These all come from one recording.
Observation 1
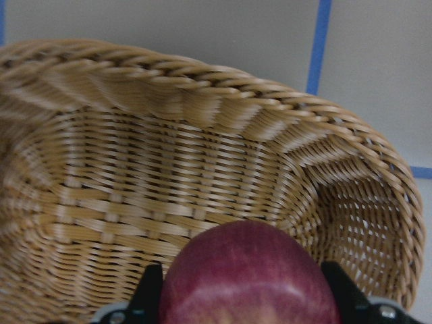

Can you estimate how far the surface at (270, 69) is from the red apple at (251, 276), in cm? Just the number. 17.2
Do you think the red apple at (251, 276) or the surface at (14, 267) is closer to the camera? red apple at (251, 276)
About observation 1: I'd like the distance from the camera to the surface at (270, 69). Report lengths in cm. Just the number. 24.6
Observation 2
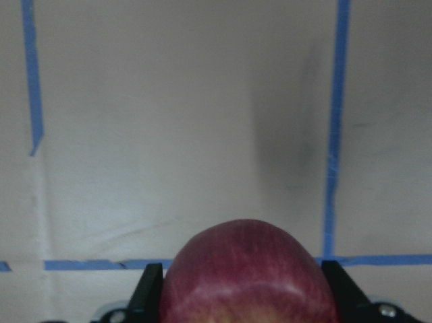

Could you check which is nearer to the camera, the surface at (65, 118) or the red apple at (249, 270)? red apple at (249, 270)
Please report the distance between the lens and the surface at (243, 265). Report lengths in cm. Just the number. 12.7
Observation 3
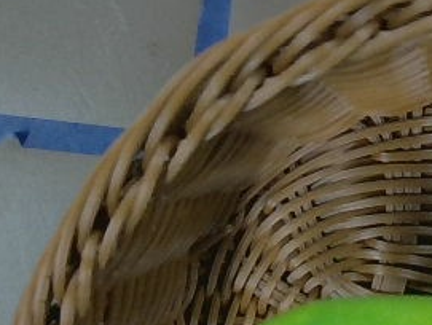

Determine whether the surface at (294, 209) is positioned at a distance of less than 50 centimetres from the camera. Yes.
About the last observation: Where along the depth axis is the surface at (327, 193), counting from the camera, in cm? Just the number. 23.2
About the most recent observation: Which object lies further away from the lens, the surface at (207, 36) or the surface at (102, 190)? surface at (207, 36)
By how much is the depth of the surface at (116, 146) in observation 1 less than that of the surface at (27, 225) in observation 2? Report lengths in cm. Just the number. 3.8
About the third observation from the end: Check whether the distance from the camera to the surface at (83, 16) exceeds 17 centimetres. Yes.
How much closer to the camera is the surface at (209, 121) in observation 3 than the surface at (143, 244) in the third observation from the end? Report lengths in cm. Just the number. 7.9
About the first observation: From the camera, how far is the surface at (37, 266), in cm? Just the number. 24.6
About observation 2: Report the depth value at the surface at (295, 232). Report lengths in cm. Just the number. 27.1
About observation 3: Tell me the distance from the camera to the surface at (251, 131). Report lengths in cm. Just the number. 19.5
